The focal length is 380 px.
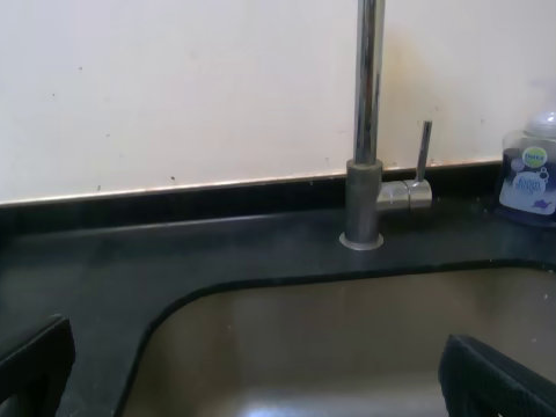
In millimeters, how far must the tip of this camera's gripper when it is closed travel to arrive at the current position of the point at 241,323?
284

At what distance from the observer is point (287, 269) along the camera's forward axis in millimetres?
400

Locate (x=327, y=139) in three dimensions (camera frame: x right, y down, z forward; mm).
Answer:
(62, -87, 486)

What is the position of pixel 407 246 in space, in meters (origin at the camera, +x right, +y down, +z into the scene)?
(0.142, 0.042, 0.427)

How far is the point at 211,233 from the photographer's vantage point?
1.570 feet

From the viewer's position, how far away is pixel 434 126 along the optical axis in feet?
1.614

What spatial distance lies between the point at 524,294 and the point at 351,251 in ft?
0.553

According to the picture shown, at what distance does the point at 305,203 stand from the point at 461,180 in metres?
0.207

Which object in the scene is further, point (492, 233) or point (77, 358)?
point (492, 233)

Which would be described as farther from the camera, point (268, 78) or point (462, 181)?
point (462, 181)

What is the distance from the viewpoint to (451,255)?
0.407 m

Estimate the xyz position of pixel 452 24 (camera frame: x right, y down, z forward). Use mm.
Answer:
(198, -210, 445)

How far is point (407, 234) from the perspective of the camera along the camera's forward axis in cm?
44.9

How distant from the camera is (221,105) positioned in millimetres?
462

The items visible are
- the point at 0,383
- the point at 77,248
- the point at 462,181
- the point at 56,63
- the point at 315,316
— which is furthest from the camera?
the point at 462,181

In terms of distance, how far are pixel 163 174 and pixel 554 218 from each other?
0.467m

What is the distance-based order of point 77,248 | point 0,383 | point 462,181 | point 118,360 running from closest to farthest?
point 0,383 < point 118,360 < point 77,248 < point 462,181

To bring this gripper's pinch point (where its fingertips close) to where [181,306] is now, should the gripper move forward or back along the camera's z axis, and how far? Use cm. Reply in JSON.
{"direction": "forward", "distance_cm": 26.3}

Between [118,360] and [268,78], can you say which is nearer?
[118,360]

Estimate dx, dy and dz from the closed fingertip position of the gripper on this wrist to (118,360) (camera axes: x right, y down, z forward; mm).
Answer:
(-125, 89, 202)

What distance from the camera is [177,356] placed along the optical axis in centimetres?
32.6

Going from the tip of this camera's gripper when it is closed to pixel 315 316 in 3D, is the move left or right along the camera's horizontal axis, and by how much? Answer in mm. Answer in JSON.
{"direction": "right", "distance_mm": 42}

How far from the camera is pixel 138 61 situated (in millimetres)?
435

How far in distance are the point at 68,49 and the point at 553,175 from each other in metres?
0.559

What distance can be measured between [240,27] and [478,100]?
304 millimetres

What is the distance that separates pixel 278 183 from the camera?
19.44 inches
